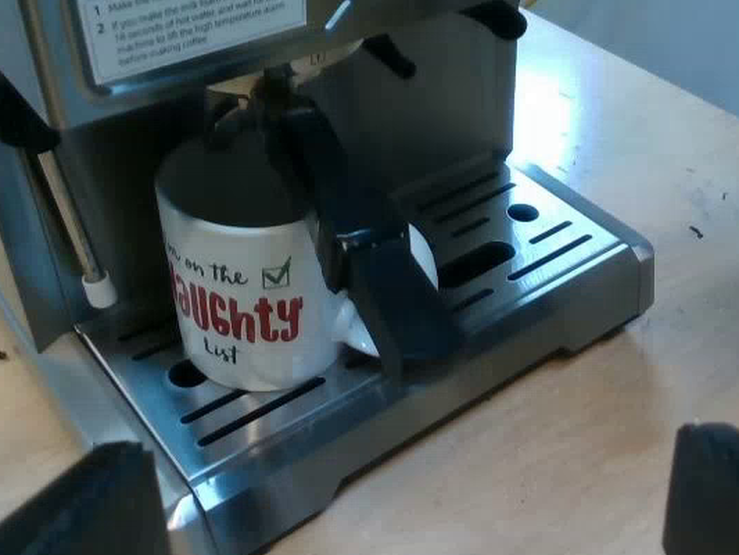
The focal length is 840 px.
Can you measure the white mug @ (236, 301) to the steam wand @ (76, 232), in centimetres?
7.9 centimetres

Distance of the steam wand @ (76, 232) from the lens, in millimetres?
368 millimetres

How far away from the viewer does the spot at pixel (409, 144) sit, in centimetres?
49.3 centimetres

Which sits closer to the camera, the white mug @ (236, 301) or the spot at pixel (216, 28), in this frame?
the spot at pixel (216, 28)

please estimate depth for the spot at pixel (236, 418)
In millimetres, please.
373 millimetres

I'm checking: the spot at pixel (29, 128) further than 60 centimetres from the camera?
no

